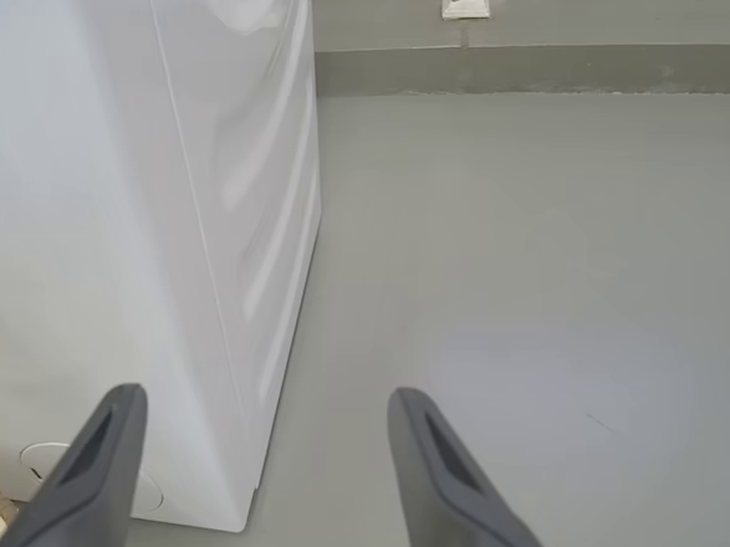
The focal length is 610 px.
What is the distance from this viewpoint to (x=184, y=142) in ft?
0.899

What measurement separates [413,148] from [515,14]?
0.999ft

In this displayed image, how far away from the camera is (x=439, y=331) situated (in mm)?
609

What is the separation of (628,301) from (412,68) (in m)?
0.466

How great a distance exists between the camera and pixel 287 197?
20.09 inches

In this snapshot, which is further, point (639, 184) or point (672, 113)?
point (672, 113)

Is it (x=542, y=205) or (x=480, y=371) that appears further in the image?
(x=542, y=205)

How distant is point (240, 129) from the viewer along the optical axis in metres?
0.358

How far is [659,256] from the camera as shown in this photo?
0.683 m

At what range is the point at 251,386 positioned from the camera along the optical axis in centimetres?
42.5

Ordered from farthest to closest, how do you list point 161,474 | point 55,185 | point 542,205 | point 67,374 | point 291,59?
1. point 542,205
2. point 291,59
3. point 161,474
4. point 67,374
5. point 55,185

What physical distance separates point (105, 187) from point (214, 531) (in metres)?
0.330

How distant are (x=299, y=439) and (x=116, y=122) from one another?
1.203 ft

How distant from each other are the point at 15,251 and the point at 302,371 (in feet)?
1.154

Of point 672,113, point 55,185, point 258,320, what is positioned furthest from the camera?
point 672,113

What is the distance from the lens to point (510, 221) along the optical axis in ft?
2.393

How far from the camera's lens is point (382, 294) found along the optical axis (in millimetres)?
646

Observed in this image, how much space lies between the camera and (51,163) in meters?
0.214

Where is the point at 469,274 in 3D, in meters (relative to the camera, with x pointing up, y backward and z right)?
(-0.002, -0.668, 0.106)

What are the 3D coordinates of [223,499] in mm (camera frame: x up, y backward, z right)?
(-154, -400, -95)

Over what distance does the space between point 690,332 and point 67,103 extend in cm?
57.6

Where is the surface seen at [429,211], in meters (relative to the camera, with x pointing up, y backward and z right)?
(0.071, -0.747, 0.073)

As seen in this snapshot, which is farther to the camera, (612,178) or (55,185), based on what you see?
(612,178)
